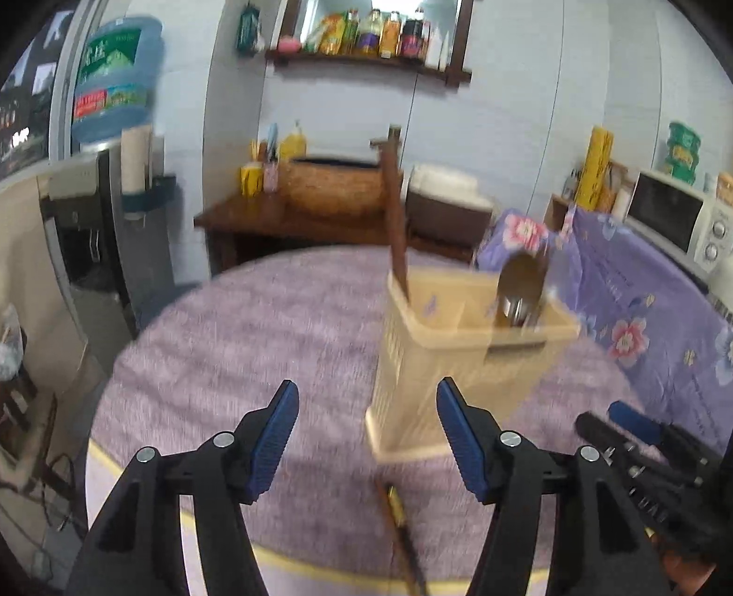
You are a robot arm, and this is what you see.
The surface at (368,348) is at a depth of 14 in.
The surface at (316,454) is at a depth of 9 in.
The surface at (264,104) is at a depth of 36 in.
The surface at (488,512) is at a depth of 7 in.
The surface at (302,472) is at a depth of 8 in.
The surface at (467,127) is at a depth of 37 in.
